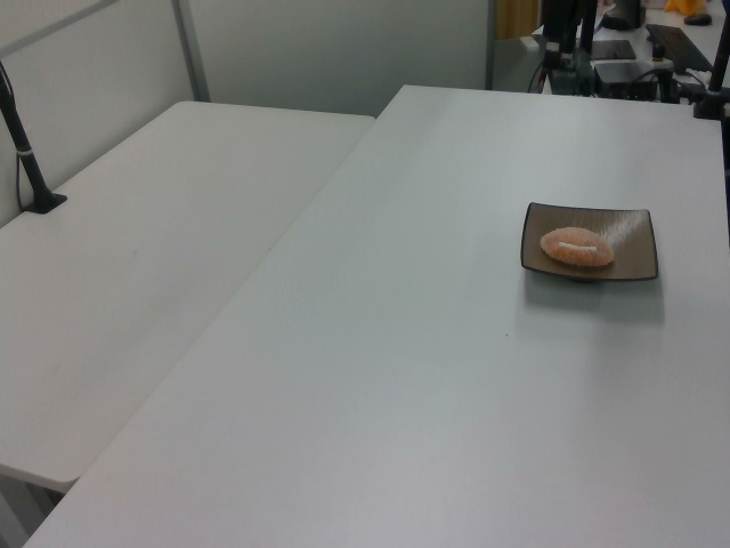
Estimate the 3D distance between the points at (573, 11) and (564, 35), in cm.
3.5
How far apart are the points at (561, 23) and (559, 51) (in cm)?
4.8
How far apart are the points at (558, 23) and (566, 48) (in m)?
0.098
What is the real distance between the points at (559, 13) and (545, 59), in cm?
6.7
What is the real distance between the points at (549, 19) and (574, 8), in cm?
4.9
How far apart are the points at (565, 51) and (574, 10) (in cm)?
10.6
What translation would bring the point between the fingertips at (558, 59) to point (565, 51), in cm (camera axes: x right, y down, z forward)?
1.9, -2.2, 3.2
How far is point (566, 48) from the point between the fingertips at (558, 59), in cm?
4.4
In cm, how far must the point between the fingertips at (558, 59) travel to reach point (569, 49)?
4.4
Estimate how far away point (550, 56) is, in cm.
93.7
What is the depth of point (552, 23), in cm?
92.6
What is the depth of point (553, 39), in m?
0.910
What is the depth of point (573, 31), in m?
1.003
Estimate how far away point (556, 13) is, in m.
0.894
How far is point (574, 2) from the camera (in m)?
0.923
